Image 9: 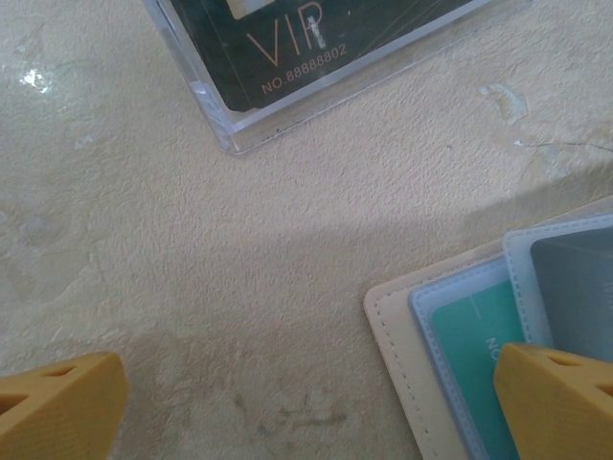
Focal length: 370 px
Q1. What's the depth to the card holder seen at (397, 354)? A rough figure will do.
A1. From the lens, the card holder seen at (397, 354) is about 104 millimetres away.

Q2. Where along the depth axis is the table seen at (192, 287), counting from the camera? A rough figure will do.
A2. Measured from the camera, the table seen at (192, 287) is 106 millimetres away.

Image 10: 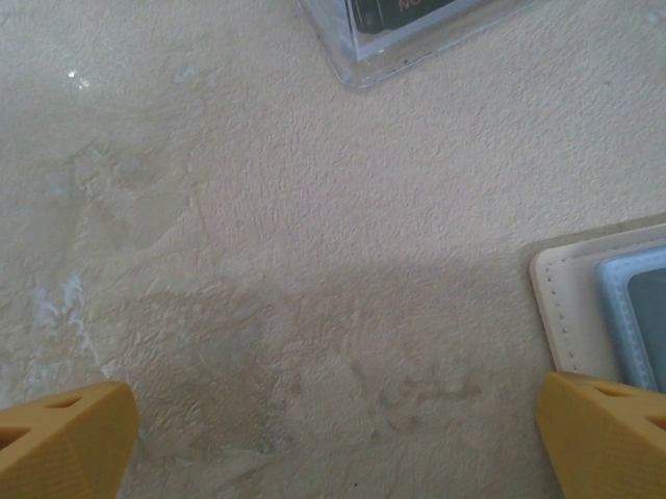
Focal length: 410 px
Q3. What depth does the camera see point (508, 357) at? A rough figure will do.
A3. Along the camera's viewing axis, point (508, 357) is 97 millimetres out.

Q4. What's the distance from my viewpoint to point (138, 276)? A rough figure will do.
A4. The range from the camera to point (138, 276) is 103 millimetres.

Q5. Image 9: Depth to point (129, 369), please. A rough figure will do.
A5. Point (129, 369) has a depth from the camera of 104 millimetres.

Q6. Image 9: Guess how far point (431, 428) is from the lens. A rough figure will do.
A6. The scene depth at point (431, 428) is 102 millimetres.

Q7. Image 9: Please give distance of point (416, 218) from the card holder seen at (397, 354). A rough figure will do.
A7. The 3D distance between point (416, 218) and the card holder seen at (397, 354) comes to 38 millimetres.

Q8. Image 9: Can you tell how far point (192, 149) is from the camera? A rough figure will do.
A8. From the look of it, point (192, 149) is 110 millimetres from the camera.

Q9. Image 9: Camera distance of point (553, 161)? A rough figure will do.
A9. From the lens, point (553, 161) is about 109 millimetres away.

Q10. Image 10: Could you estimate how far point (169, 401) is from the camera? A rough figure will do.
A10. Point (169, 401) appears at a camera distance of 100 millimetres.

